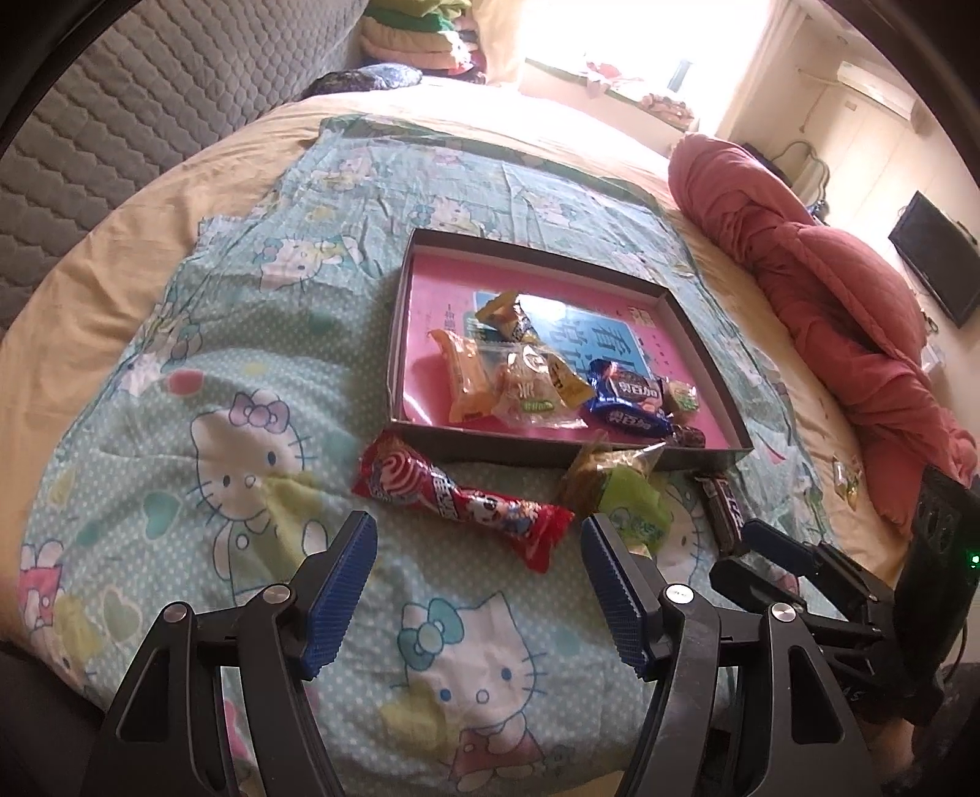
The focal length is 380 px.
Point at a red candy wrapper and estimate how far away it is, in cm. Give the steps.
Location: (460, 497)
Edges: (360, 457), (557, 543)
Span in pixels = sqrt((557 - 360)^2 + (543 - 457)^2) = 215 px
Physical span: about 11.4 cm
Depth = focal length * physical span / span in pixels = 380 * 11.4 / 215 = 20.1 cm
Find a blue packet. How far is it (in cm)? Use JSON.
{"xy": [628, 402], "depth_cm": 25.6}
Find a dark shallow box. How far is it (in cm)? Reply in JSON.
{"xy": [423, 246], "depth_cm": 33.1}
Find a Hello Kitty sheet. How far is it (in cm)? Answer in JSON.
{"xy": [245, 381], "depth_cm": 20.1}
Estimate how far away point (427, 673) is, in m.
0.15
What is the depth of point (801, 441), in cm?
37.9
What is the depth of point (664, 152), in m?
2.17
